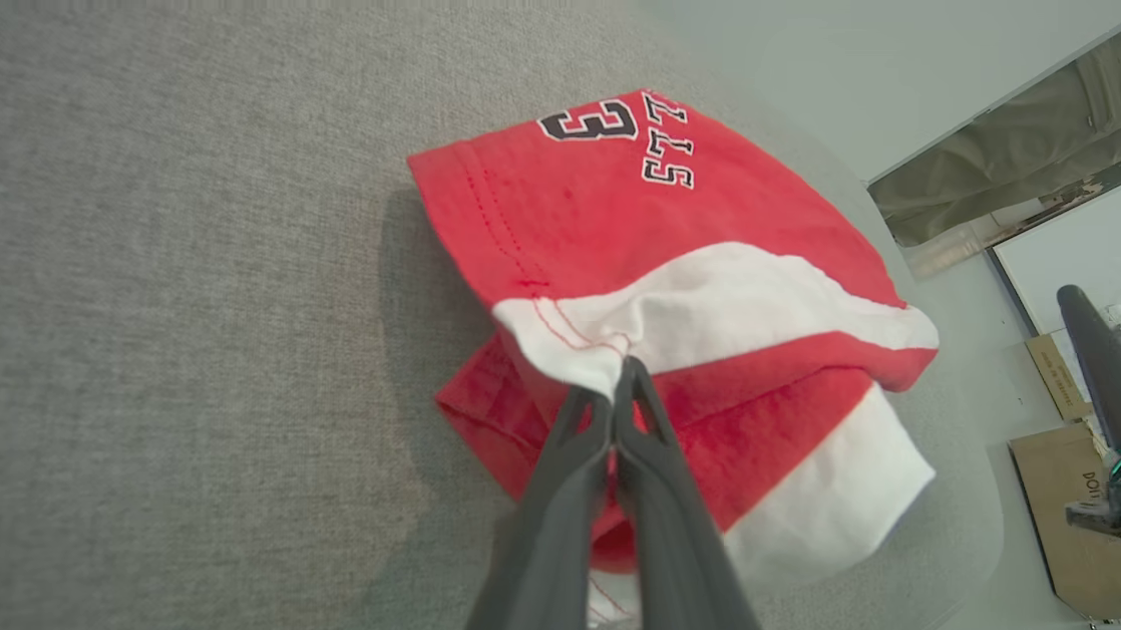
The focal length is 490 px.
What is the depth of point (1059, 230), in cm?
312.3
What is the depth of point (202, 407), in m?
0.11
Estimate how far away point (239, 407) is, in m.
0.11
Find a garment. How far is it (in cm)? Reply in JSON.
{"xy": [642, 242], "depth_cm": 14.3}
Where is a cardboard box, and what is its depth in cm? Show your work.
Pixel: (1097, 565)
Edge pixels: (1056, 430), (1113, 618)
Size in pixels = √((1113 − 1056)² + (618 − 430)²) = 196 px
True size ≈ 58.2 cm
Distance from the camera = focal length × true size / size in pixels = 490 × 58.2 / 196 = 145.5 cm
